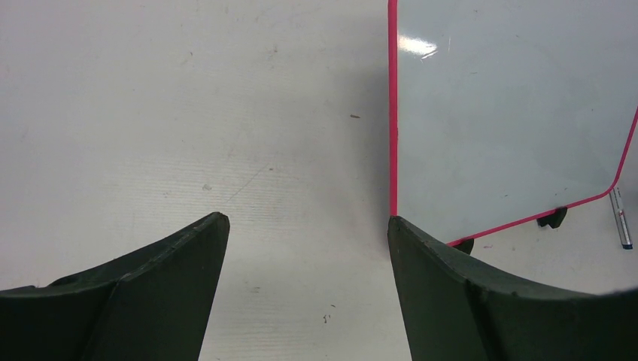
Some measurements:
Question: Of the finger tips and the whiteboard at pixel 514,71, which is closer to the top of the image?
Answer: the whiteboard at pixel 514,71

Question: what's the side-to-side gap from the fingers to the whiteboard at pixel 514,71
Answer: right by 19.7 cm

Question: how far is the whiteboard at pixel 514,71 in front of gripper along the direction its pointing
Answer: 20.8 cm

